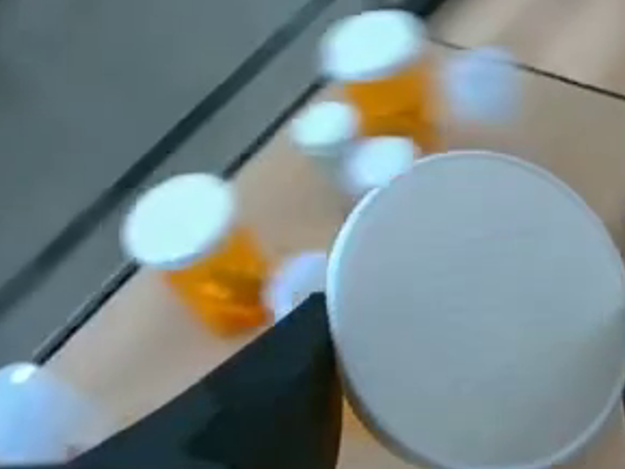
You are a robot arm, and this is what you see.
<question>Give your best guess for how wide the white cap at pixel [180, 219] is.</question>
<answer>1.9 in.</answer>
